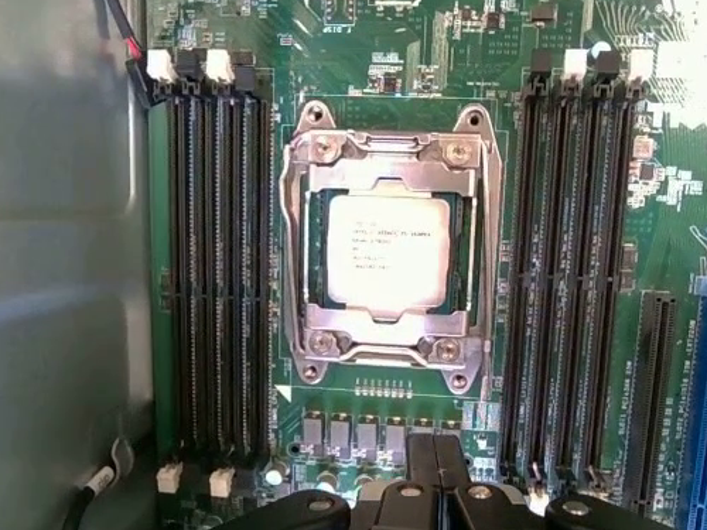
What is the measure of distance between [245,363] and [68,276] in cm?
7.0

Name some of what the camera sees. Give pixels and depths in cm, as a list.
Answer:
- green motherboard (673, 208): 18.9 cm

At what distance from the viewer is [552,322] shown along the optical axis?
7.67 inches

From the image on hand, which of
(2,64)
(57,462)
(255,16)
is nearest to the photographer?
(2,64)

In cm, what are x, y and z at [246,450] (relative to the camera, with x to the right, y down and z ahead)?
(-4.2, 7.3, 21.8)

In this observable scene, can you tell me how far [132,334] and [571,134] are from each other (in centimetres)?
17.7

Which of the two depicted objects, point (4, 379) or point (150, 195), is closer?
point (4, 379)

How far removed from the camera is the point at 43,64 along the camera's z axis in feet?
0.540

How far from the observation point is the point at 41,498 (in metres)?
0.172

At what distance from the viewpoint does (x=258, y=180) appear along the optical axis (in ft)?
0.680

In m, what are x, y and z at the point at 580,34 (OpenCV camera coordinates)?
(0.078, -0.079, 0.189)

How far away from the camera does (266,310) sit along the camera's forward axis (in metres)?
0.211

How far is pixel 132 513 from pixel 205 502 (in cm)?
2.8

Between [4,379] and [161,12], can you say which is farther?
[161,12]

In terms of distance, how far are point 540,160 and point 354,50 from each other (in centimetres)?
7.7

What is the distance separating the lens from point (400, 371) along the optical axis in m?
0.208

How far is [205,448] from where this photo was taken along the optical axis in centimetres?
22.0

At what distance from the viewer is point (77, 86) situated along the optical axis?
180mm
